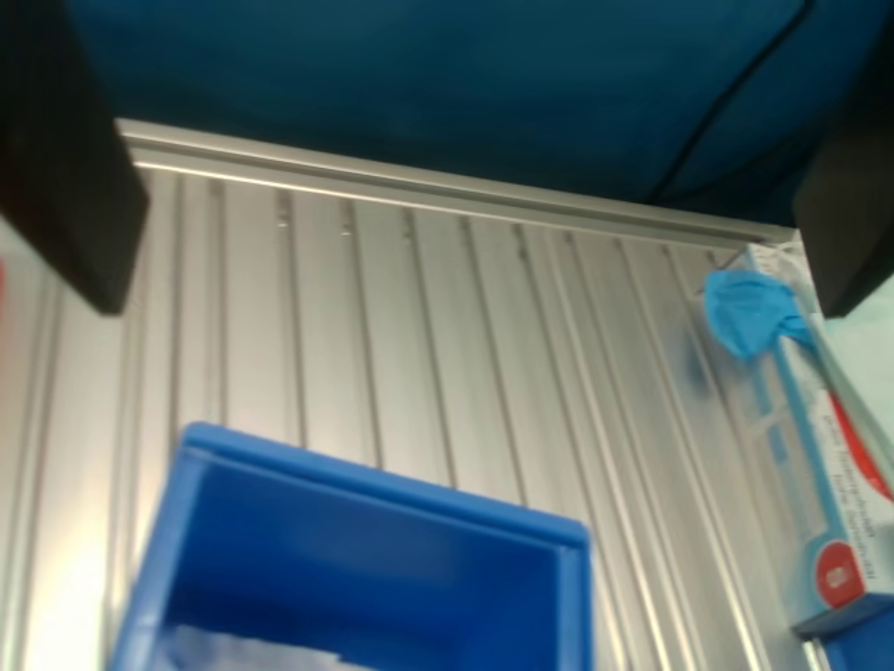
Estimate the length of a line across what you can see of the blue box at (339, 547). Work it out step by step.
Actual size ≈ 15.3 cm
Endpoints: (148, 547), (588, 547)
Size in the image = 588 - 148 = 440 px
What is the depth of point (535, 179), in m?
0.676
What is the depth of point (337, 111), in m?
0.598
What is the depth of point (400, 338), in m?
0.494
